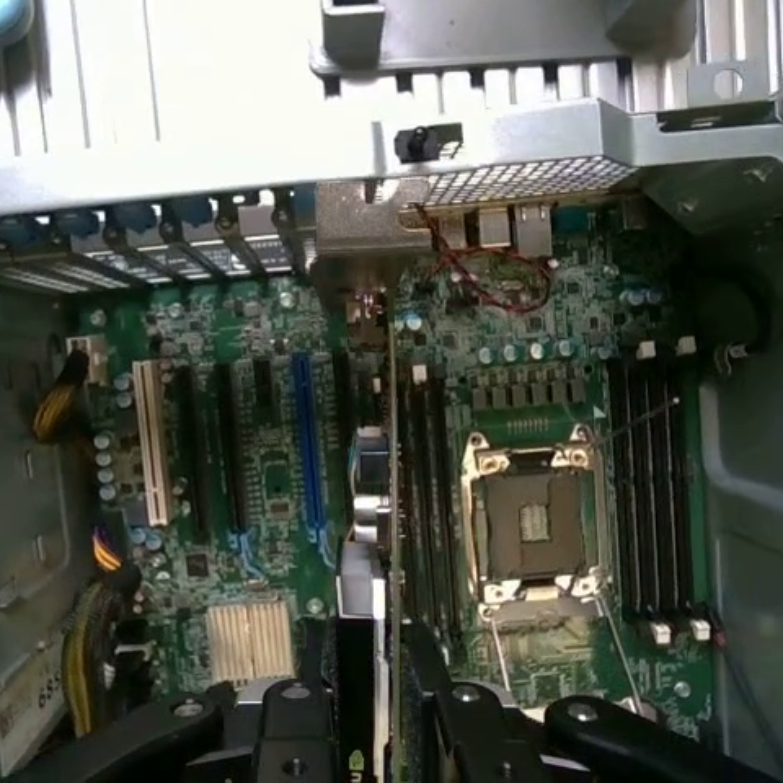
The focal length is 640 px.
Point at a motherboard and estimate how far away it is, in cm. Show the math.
Position in the image: (557, 575)
Edge pixels: (96, 503), (700, 467)
Apparent size = √((700 − 96)² + (503 − 467)²) = 605 px
True size ≈ 32.2 cm
Depth = focal length × true size ÷ apparent size = 640 × 32.2 ÷ 605 = 34.1 cm
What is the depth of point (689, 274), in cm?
33.1
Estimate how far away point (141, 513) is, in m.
0.34
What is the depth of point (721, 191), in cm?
23.7
